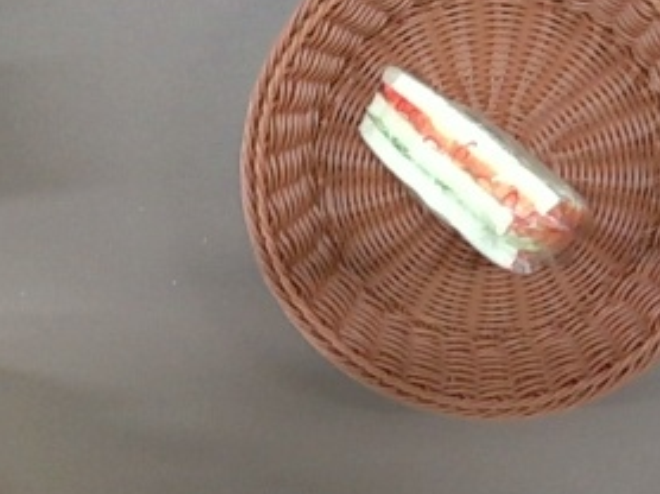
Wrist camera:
[request] If the basket located at (350, 319) were set centered on the sandwich, would some of the sandwich still show around it when seen from above?
[reply] no
[request] If the sandwich and the basket located at (350, 319) were each laid flat in a case, which would need the shorter case, the sandwich or the basket located at (350, 319)?
[reply] the sandwich
[request] Which way does the sandwich travel if it's shoved outward, away from the photo's middle, right or left?
[reply] right
[request] Would lifting the sandwich straight up in the picture leave it on the left side of the image?
[reply] no
